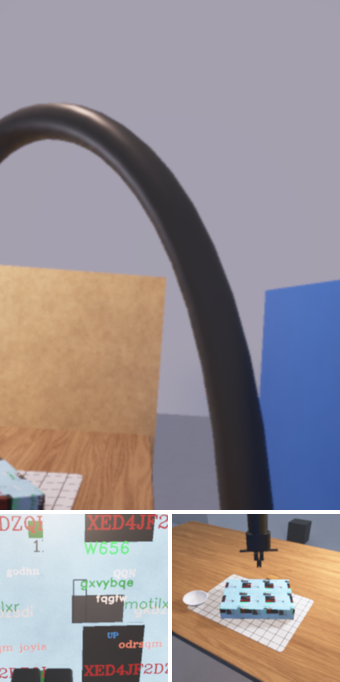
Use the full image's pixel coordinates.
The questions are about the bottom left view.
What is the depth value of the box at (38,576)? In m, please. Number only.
0.210

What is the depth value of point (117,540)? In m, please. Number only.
0.208

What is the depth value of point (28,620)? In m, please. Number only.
0.219

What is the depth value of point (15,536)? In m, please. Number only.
0.201

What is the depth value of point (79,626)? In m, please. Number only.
0.223

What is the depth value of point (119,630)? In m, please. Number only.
0.227

